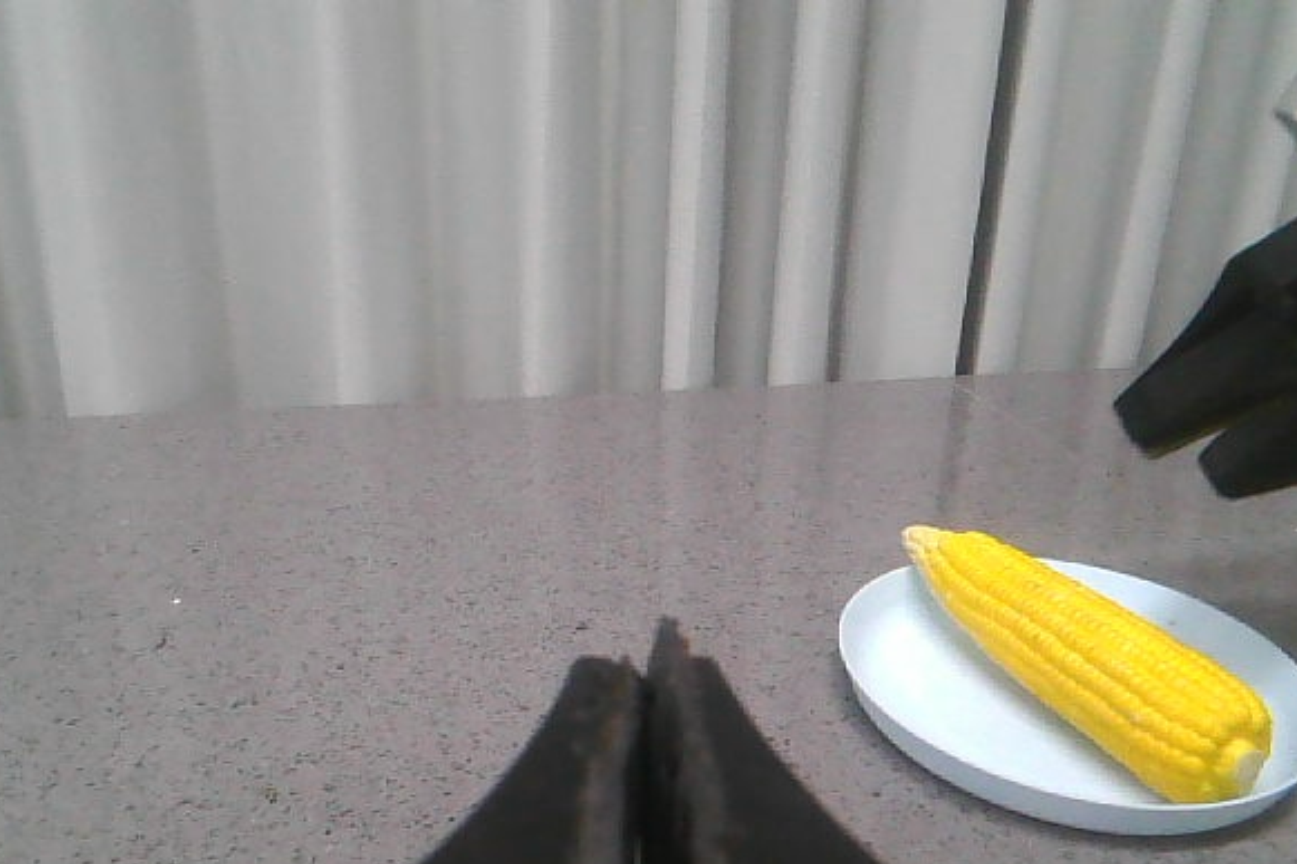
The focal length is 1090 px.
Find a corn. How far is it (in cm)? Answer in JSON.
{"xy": [1135, 690], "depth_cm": 39.1}
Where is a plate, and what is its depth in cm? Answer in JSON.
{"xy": [938, 697], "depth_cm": 44.5}
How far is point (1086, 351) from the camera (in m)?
0.915
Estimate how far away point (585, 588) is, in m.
0.531
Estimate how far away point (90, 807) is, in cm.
37.9
